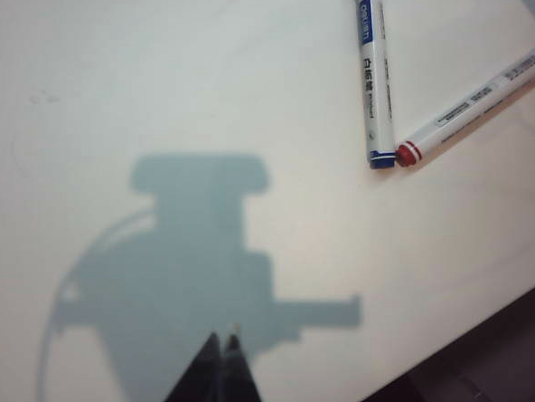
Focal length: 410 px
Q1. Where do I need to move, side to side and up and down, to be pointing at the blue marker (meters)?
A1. 0.078 m to the right / 0.017 m up

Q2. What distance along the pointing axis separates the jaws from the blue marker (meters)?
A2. 0.205 m

